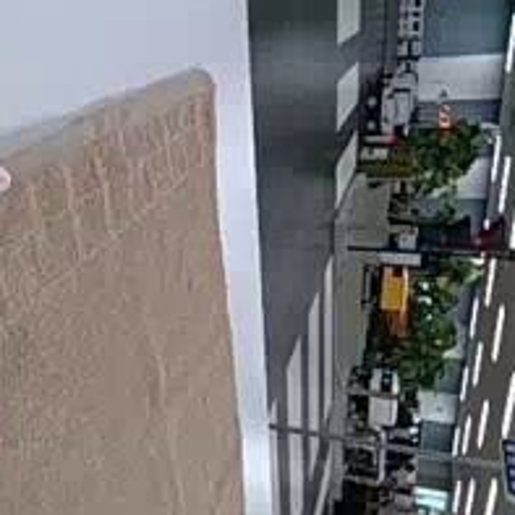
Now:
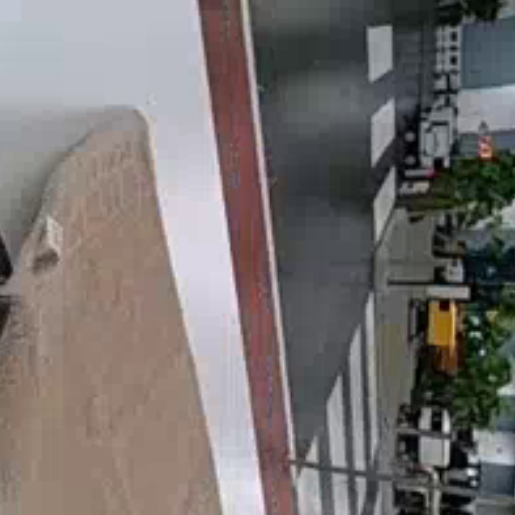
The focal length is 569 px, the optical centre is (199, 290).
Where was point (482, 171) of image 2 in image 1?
[440, 140]
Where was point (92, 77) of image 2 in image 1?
[159, 25]
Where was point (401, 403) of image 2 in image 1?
[353, 365]
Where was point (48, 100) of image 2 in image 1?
[121, 50]
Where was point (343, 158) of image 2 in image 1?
[310, 120]
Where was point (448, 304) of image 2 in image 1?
[401, 270]
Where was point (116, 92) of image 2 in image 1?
[178, 45]
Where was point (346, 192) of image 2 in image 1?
[310, 154]
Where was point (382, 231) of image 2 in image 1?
[343, 195]
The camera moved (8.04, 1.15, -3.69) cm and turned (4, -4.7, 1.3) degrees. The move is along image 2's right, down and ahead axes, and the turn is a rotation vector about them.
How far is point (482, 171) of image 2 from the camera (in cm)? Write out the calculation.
Match in image 1: (440, 140)
Lens distortion: small
Without the rotation = (440, 140) rotated by (-4, 4.7, -1.3) degrees = (489, 171)
Disparity in x = 489 − 482 = 7 px, too small to triangulate
Depth by eye ≈ 871.2 cm
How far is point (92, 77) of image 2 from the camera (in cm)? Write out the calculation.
Match in image 1: (159, 25)
Lens distortion: small
Without the rotation = (159, 25) rotated by (-4, 4.7, -1.3) degrees = (201, 73)
Disparity in x = 201 − 92 = 109 px
Pixels from centre = 201 − 199 = 2 px
Depth = (focal length × move right − pixels from centre × move ahead) ÷ disparity = (569 × 8.04 − 2 × (-3.69)) ÷ 109 = (4574.76 − (-7.38)) ÷ 109 = 4582.14 ÷ 109 = 42.0 cm
